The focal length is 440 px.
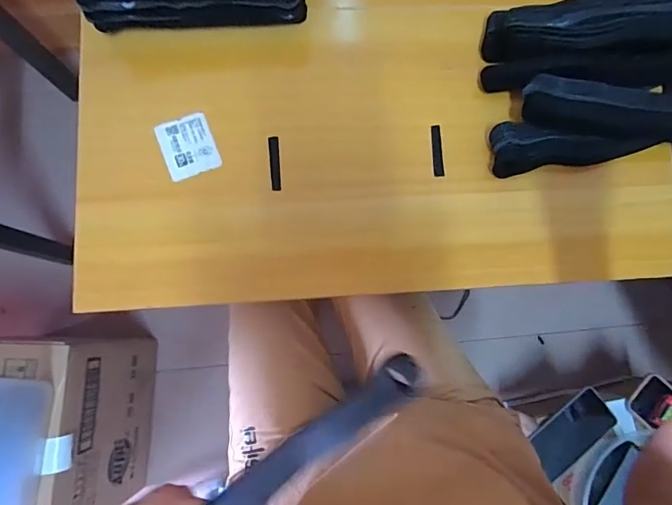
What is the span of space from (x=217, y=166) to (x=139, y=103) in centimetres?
9.5

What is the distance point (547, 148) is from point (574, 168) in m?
0.036

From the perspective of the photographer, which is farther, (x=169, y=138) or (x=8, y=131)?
(x=8, y=131)

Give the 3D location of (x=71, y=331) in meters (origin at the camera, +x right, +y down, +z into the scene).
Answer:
(-0.544, 0.167, 0.977)

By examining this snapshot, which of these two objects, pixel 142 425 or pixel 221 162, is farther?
pixel 142 425

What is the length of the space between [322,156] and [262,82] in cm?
9.9

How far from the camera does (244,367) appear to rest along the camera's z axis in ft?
1.639

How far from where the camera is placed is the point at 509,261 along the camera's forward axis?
42.7 centimetres

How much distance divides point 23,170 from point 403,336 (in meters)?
1.018

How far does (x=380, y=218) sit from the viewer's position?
17.24 inches

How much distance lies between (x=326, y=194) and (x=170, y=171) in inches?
5.84

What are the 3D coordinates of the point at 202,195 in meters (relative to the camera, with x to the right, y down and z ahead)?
(-0.126, -0.054, 0.444)

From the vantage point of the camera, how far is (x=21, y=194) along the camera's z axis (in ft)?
3.556

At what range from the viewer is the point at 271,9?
0.443m

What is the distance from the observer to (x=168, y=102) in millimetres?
458

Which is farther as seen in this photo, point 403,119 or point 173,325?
point 173,325

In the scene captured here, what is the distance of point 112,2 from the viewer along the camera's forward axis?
1.414ft

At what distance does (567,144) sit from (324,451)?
358 millimetres

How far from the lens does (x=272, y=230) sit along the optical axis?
439 millimetres

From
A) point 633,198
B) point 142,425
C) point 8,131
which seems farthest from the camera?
point 8,131

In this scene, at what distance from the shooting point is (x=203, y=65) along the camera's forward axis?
469 mm

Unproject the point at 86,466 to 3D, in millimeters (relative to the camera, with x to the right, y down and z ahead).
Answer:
(-366, 318, 685)

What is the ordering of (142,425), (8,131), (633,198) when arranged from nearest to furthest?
(633,198), (142,425), (8,131)
